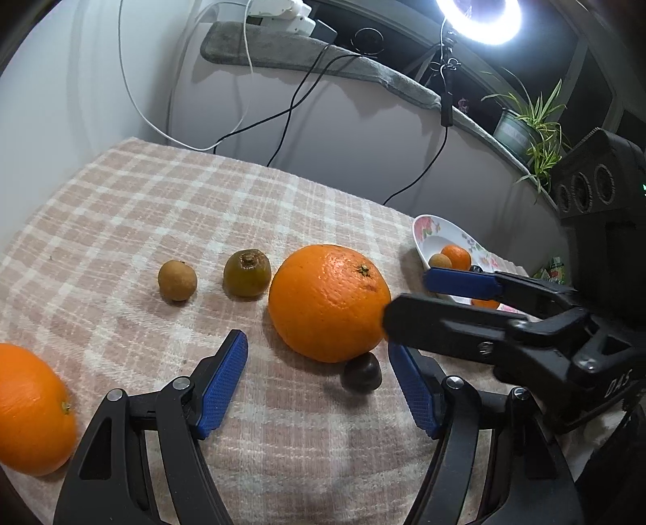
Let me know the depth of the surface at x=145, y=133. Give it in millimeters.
305 mm.
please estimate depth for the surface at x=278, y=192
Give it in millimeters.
259 mm.
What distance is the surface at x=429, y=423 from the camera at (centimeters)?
6.4 cm.
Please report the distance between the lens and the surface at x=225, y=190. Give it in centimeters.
23.3 cm.
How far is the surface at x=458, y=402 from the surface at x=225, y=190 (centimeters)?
25.3 cm.
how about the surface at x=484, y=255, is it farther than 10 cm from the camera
Yes.
